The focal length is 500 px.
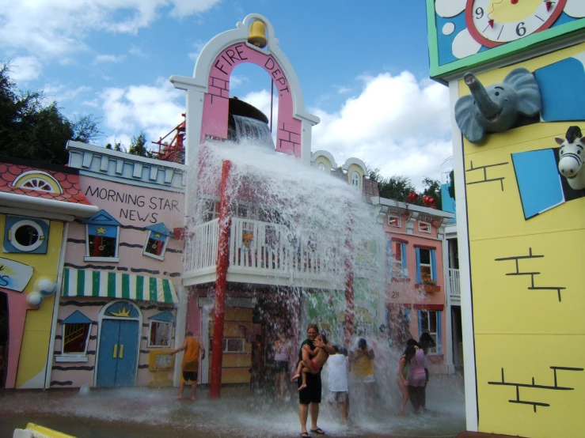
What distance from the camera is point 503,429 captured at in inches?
205

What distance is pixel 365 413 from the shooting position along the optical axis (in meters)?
8.77

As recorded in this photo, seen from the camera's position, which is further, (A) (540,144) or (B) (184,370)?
(B) (184,370)

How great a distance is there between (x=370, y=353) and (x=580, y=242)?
4894 mm

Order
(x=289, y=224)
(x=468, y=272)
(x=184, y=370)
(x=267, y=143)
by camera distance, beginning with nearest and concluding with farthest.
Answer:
(x=468, y=272), (x=184, y=370), (x=289, y=224), (x=267, y=143)

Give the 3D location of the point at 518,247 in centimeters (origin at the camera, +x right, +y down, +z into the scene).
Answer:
(244, 31, 543)

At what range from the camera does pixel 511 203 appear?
18.3ft

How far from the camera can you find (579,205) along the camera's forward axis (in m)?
5.09

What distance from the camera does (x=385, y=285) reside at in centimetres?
1681

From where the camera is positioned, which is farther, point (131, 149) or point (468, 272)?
point (131, 149)

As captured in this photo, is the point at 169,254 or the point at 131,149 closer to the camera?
the point at 169,254

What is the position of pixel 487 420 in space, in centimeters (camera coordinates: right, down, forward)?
(207, 214, 534)

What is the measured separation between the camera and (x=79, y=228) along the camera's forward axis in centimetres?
1135

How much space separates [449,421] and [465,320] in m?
3.66

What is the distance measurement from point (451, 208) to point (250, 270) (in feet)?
45.7

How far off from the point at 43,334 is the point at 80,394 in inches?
60.9

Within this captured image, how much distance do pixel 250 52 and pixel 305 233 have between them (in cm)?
609

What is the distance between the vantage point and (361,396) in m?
9.26

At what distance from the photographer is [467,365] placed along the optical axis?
5598mm

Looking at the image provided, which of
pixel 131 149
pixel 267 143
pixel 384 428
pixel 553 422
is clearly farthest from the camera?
pixel 131 149

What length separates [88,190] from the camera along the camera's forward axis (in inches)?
456

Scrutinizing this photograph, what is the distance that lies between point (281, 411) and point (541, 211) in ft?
18.5

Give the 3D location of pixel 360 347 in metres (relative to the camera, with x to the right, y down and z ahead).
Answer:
(1.23, 2.32, 9.07)
